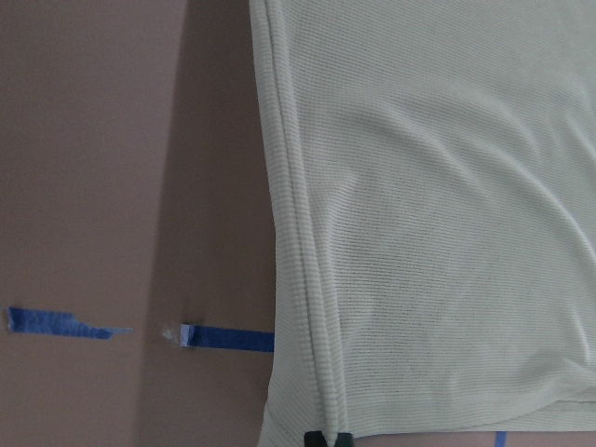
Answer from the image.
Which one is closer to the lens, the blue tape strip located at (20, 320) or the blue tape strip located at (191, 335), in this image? The blue tape strip located at (20, 320).
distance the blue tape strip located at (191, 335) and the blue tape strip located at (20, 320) 7.2 centimeters.
